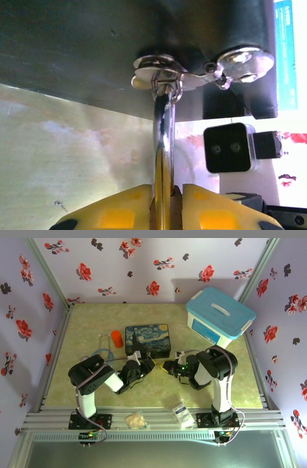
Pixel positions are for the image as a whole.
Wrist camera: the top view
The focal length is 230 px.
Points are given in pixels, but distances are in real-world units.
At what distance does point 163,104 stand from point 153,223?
3.5cm

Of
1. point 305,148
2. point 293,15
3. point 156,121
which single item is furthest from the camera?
point 305,148

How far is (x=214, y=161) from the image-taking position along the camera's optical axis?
201 millimetres

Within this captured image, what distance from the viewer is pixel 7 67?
6.2 cm

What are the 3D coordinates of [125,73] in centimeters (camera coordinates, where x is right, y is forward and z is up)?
(-0.8, 6.9, 1.2)

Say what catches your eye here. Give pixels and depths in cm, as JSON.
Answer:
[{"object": "hasp", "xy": [163, 78], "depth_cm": 6.2}, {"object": "brass padlock", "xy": [163, 210], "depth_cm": 6.5}]

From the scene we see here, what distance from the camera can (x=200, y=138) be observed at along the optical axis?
0.271 meters

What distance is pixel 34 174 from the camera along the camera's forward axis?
89 millimetres

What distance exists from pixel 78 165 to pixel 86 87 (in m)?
0.043

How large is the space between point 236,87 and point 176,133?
121 millimetres

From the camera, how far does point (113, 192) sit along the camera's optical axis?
0.128 m

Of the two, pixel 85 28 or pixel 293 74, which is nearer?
pixel 85 28

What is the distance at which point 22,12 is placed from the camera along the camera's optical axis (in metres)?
0.039

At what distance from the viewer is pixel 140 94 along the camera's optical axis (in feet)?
0.328

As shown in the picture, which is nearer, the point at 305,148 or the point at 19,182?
the point at 19,182

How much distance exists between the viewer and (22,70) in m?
0.065

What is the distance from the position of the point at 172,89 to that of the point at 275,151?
15.5 cm

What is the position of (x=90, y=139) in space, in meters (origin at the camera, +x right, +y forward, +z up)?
(-0.031, 0.115, -0.012)
